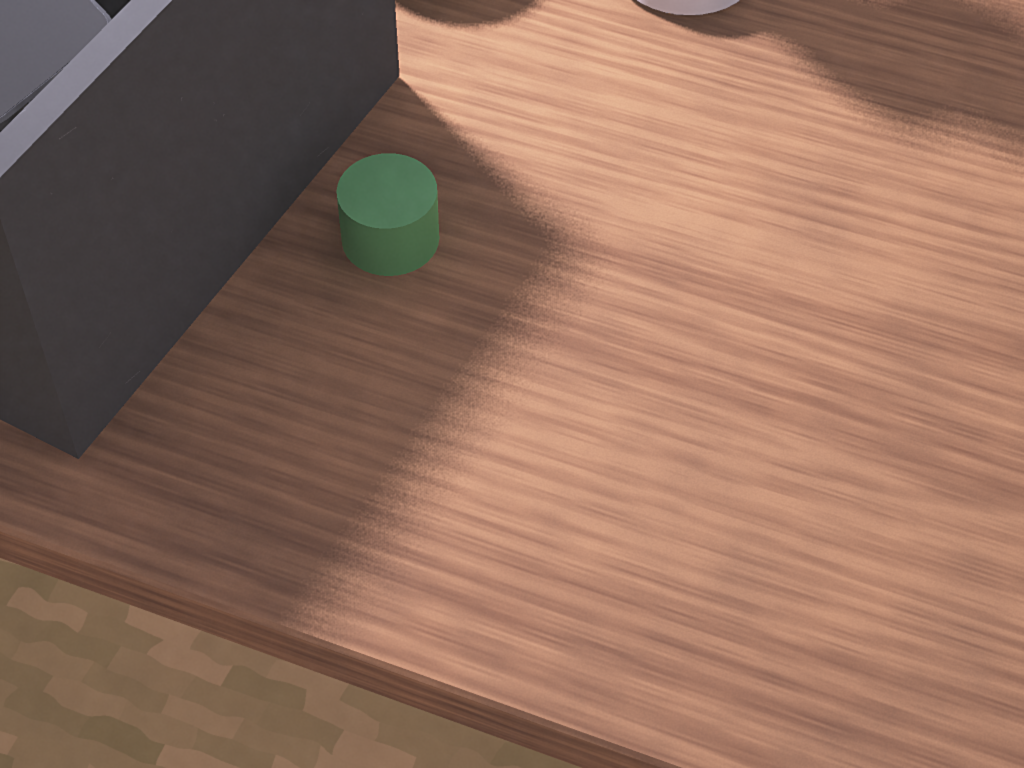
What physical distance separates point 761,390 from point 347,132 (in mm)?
238

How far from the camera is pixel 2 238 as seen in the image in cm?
68.6

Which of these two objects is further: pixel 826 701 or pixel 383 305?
pixel 383 305

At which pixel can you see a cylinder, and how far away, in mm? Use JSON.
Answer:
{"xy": [388, 214], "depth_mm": 839}

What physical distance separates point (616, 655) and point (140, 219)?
258 millimetres

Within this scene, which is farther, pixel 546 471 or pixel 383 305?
pixel 383 305

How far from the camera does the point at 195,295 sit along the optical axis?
835 millimetres

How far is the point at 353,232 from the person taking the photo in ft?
2.770

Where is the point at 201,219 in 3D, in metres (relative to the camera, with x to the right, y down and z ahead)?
(-0.132, -0.070, 0.811)

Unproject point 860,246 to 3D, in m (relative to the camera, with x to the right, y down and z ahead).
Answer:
(0.160, -0.063, 0.871)

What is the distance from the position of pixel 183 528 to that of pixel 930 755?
0.311 m

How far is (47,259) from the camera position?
71.5 cm

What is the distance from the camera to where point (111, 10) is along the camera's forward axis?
95.6 centimetres

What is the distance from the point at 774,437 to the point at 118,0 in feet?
1.338

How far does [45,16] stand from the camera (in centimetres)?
88.0

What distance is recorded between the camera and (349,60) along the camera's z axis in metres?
0.876

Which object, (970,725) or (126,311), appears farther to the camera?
(126,311)

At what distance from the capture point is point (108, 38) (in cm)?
70.6
